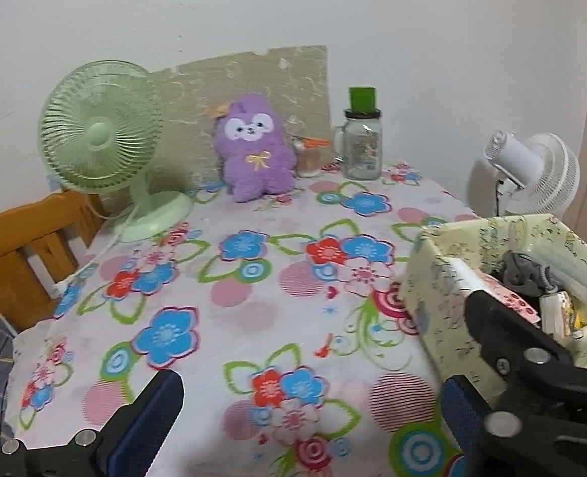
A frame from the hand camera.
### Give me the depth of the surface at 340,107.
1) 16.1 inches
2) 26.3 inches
2)

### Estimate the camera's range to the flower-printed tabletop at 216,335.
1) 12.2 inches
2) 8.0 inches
1)

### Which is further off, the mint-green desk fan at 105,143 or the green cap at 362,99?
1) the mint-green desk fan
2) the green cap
2)

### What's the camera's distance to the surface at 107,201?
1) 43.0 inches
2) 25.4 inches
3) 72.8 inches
2)

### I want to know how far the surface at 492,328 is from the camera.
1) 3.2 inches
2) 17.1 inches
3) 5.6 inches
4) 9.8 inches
1)

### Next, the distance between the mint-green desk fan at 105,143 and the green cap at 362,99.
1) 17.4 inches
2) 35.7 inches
1)

